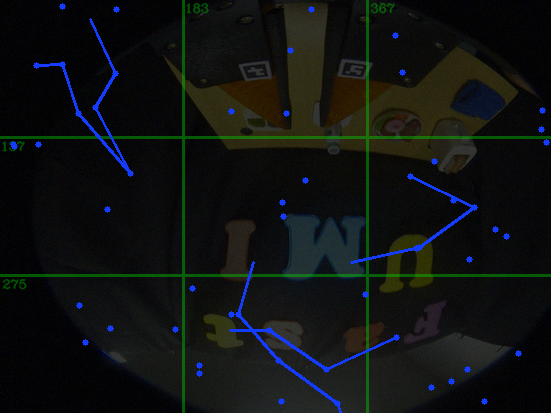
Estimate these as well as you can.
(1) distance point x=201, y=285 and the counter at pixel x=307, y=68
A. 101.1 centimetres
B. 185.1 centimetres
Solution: A
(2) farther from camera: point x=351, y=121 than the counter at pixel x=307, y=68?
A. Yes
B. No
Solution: A
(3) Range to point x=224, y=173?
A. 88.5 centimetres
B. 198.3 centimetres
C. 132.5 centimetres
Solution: A
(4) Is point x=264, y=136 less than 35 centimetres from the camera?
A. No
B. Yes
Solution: A
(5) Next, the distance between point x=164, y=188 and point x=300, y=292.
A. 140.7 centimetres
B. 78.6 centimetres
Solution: B
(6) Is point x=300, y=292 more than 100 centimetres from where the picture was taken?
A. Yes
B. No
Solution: B
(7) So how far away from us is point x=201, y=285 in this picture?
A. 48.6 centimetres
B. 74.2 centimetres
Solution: B
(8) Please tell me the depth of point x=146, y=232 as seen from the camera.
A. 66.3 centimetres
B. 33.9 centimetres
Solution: A
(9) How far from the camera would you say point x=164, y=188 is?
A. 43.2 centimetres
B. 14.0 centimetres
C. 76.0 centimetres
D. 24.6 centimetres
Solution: C
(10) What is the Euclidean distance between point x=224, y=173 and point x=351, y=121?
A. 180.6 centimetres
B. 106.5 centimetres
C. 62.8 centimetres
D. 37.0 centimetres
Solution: C
